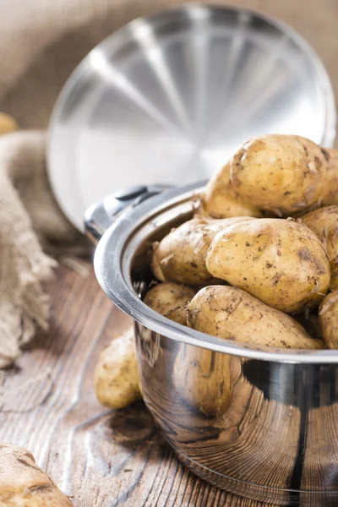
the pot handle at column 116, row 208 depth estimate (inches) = 25.2
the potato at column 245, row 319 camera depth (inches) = 20.3
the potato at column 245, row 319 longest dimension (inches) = 2.7
